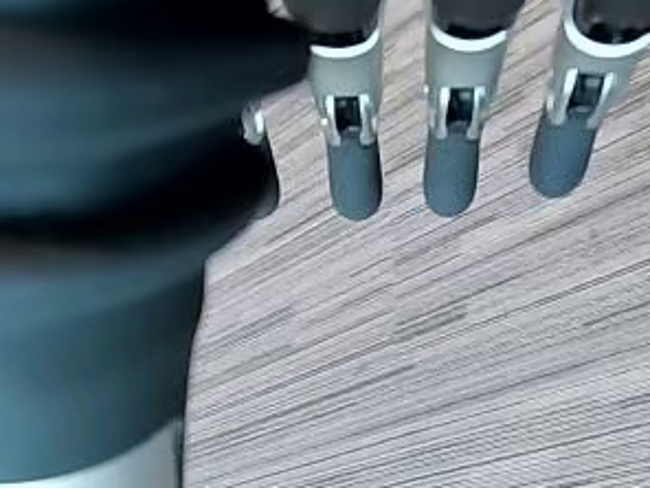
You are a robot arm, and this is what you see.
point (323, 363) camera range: 99 cm
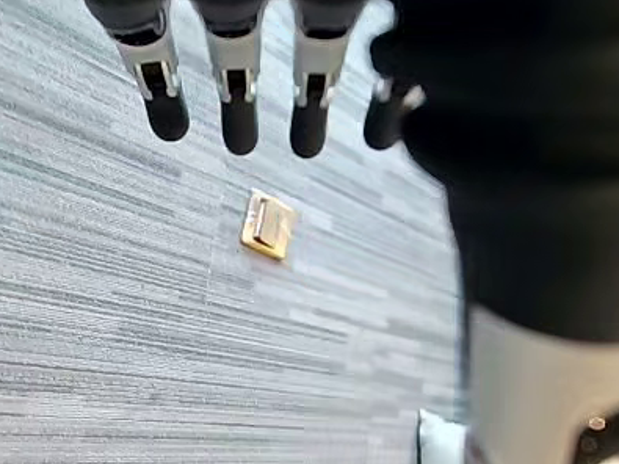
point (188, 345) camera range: 78 cm
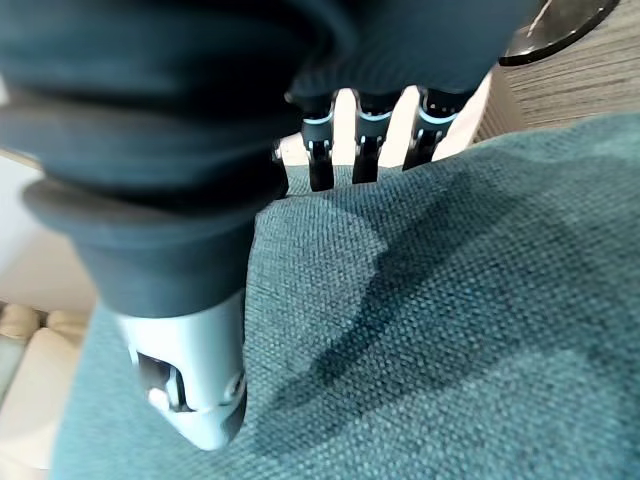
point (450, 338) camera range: 10 cm
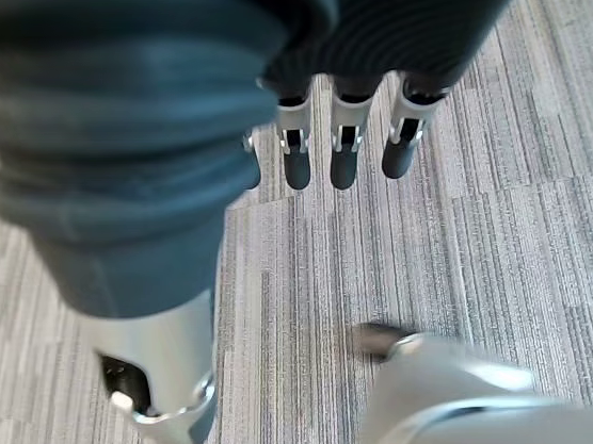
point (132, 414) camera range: 7 cm
